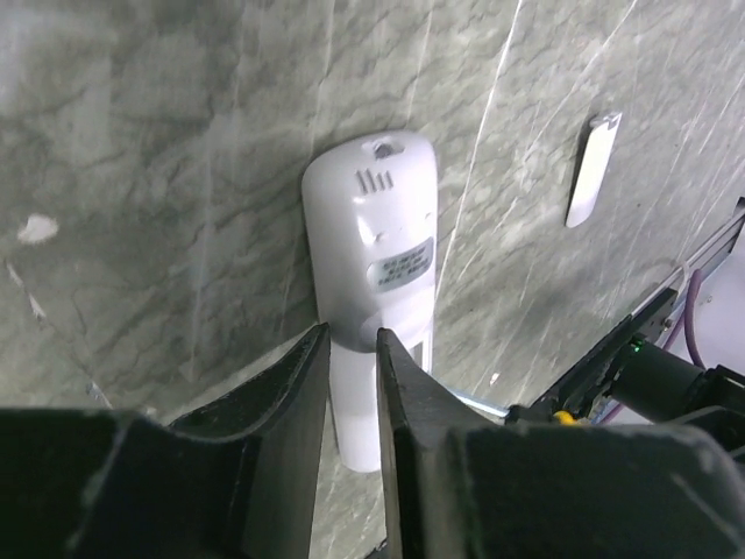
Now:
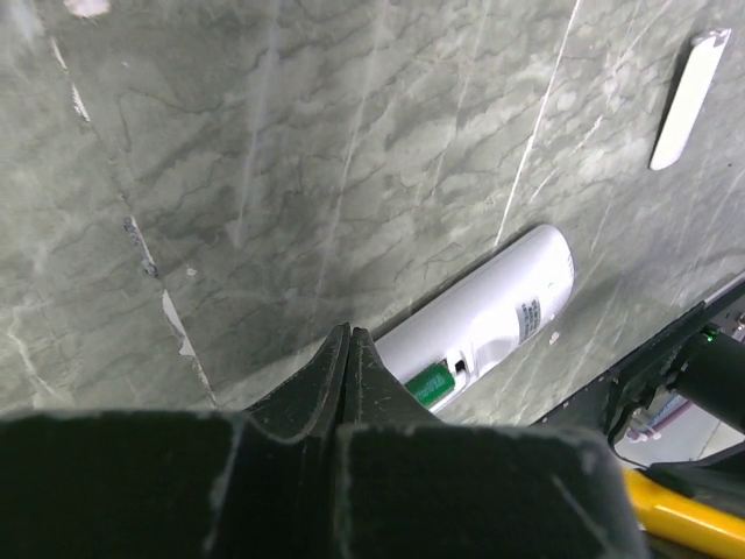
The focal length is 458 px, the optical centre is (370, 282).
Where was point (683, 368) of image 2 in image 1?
[616, 377]
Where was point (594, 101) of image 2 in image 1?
[508, 189]
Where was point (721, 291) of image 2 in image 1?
[645, 302]
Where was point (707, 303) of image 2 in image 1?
[633, 315]
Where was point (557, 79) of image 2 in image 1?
[472, 180]
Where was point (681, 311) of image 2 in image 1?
[611, 326]
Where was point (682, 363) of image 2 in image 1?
[615, 373]
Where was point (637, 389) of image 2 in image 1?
[576, 402]
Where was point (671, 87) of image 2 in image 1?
[576, 160]
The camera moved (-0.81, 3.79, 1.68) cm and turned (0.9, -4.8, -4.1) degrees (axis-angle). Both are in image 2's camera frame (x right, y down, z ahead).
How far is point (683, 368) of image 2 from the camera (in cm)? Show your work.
Same point in image 1: (616, 377)
Lens distortion: small
With the camera's turn undone = (616, 377) rotated by (-0.9, 4.8, 4.1) degrees = (661, 409)
Disparity in y = 409 - 368 = 41 px
Pixels from centre = 409 - 282 = 127 px
Depth = (focal length · move down - pixels from centre · move ahead) / disparity = (458 · 3.79 - 127 · 1.68) / 41 = (1735.82 - 213.36) / 41 = 1522.46 / 41 = 37.1 cm
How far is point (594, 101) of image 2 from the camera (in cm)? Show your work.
Same point in image 1: (508, 189)
Lens distortion: small
With the camera's turn undone = (508, 189) rotated by (-0.9, 4.8, 4.1) degrees = (557, 206)
Disparity in y = 206 - 101 = 105 px
Pixels from centre = 206 - 282 = -76 px
Depth = (focal length · move down - pixels from centre · move ahead) / disparity = (458 · 3.79 - (-76) · 1.68) / 105 = (1735.82 - (-127.68)) / 105 = 1863.5 / 105 = 17.7 cm
